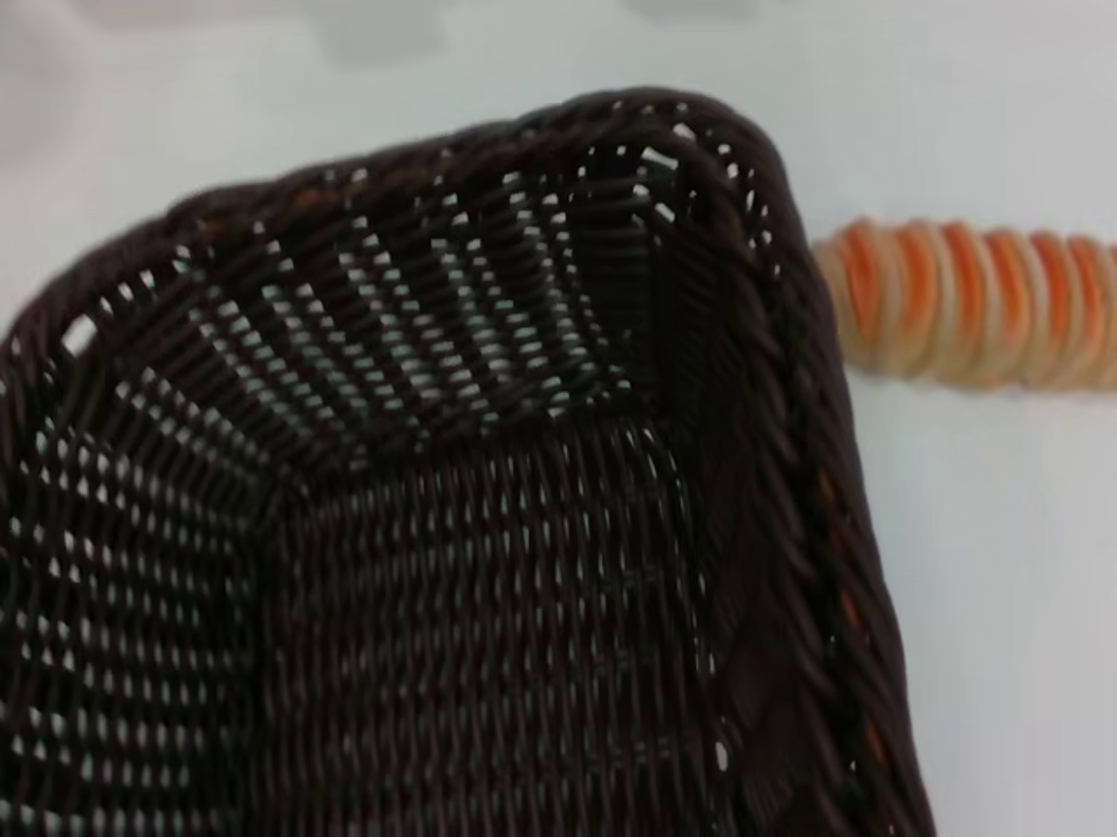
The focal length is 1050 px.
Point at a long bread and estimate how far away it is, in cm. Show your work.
Position in the image: (978, 300)
Edges: (963, 387), (967, 223)
Size in the image = sqrt((967 - 963)^2 + (387 - 223)^2) = 164 px
Physical size ≈ 6.2 cm
Distance from the camera = focal length * physical size / size in the image = 1050 * 6.2 / 164 = 39.7 cm
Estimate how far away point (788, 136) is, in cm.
45.0
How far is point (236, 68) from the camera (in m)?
0.41
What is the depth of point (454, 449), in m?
0.39
